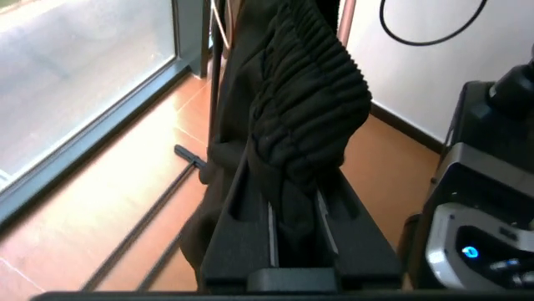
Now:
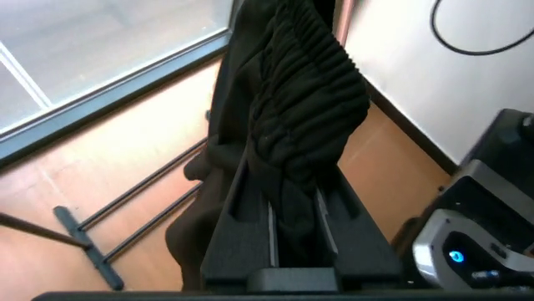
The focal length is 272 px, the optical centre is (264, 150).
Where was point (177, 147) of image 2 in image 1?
[152, 193]
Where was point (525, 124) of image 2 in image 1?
[491, 94]
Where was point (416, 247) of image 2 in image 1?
[429, 251]
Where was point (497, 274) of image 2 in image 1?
[517, 262]
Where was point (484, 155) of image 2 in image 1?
[463, 135]
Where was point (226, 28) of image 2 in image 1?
[174, 55]
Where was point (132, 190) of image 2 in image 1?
[114, 252]
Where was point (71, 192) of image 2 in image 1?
[45, 275]
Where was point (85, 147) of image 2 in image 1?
[50, 221]
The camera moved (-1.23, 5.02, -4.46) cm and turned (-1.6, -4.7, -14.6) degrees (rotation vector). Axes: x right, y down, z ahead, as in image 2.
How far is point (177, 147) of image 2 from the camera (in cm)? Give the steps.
In image 1: (152, 193)
Lens distortion: small
With the camera's turn undone = (152, 193) rotated by (1.6, 4.7, 14.6) degrees = (171, 158)
Shift in y = 158 - 147 = 11 px
Pixels from centre = 158 - 150 = 8 px
Depth = (focal length · move down - pixels from centre · move ahead) / shift = (272 · 5.02 - 8 · (-4.46)) / 11 = (1365.44 - (-35.68)) / 11 = 1401.12 / 11 = 127.4 cm
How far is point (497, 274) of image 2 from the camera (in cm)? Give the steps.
In image 1: (517, 262)
Lens distortion: small
With the camera's turn undone = (517, 262) rotated by (1.6, 4.7, 14.6) degrees = (518, 328)
Shift in y = 328 - 274 = 54 px
Pixels from centre = 328 - 150 = 178 px
Depth = (focal length · move down - pixels from centre · move ahead) / shift = (272 · 5.02 - 178 · (-4.46)) / 54 = (1365.44 - (-793.88)) / 54 = 2159.32 / 54 = 40.0 cm
